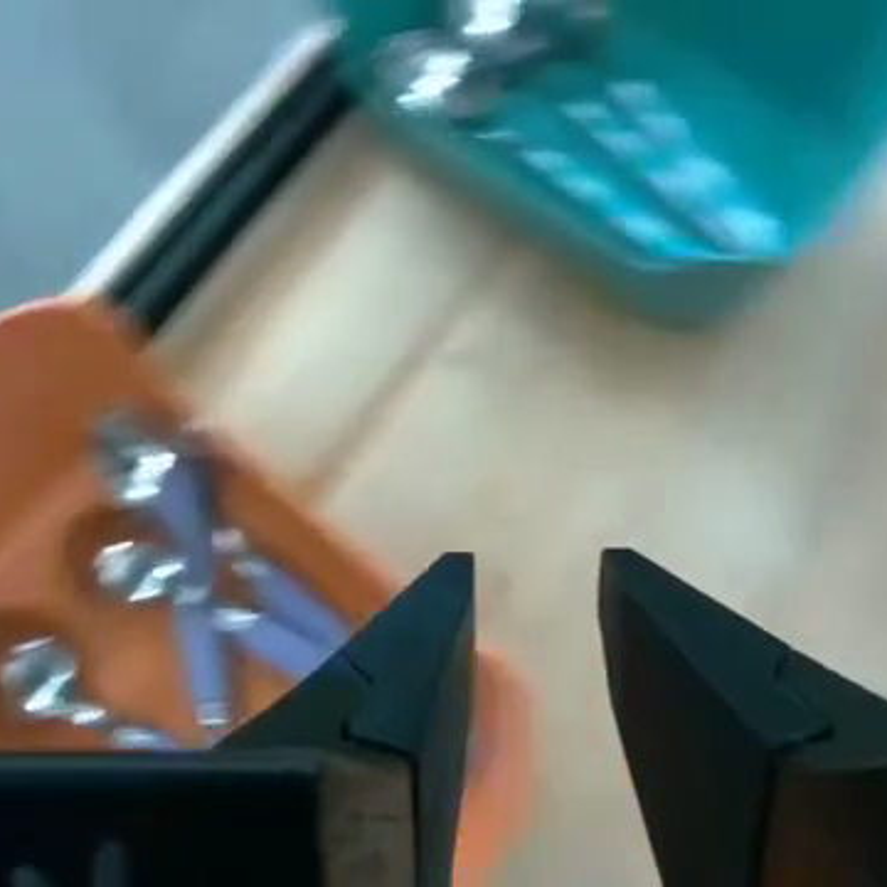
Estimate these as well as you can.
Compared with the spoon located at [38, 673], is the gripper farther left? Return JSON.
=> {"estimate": false}
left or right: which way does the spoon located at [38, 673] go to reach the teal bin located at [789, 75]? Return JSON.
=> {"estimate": "right"}
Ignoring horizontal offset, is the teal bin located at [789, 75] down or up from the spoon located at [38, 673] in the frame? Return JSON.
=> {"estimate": "up"}
